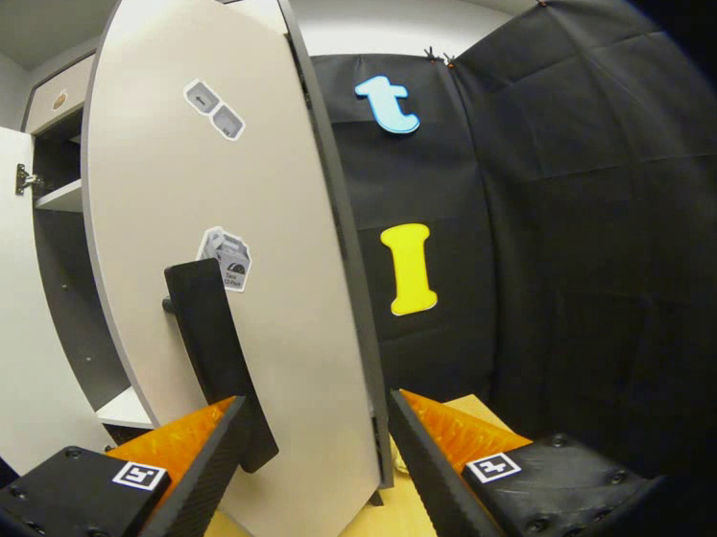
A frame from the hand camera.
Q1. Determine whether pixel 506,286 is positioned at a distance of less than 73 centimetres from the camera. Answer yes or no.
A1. no

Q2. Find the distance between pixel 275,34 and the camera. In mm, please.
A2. 286 millimetres

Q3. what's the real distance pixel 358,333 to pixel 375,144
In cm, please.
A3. 81.3 centimetres

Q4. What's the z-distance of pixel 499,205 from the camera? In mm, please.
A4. 989 millimetres

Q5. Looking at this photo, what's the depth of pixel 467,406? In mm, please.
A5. 805 millimetres

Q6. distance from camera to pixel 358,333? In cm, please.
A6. 36.4 centimetres

